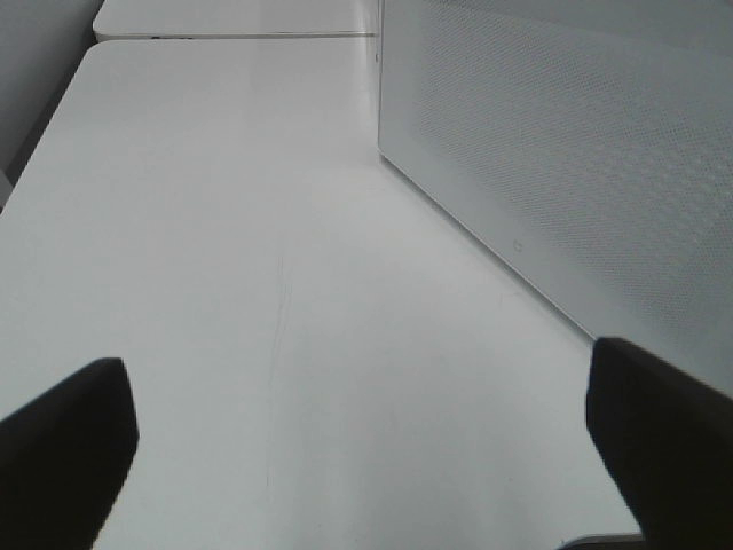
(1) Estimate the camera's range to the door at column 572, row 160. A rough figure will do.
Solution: Roughly 35cm from the viewpoint.
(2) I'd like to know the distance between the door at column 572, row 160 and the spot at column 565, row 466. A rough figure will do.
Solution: They're about 19cm apart.
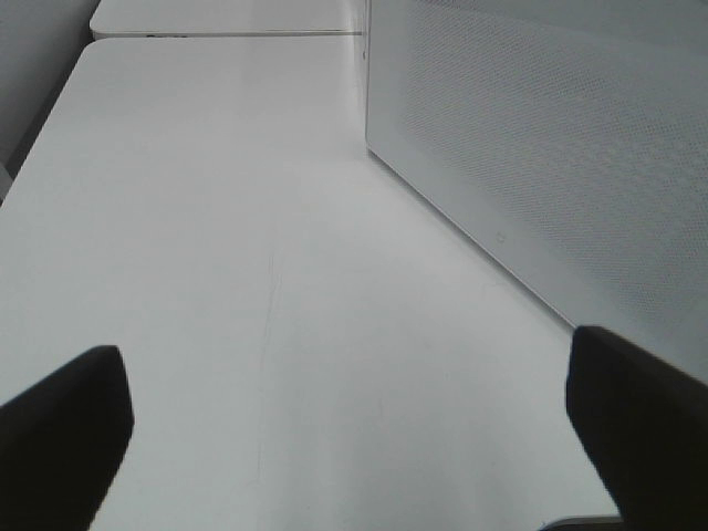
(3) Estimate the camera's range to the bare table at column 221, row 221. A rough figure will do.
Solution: Roughly 49cm from the viewpoint.
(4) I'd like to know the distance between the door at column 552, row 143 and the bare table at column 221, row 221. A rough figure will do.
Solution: They're about 28cm apart.
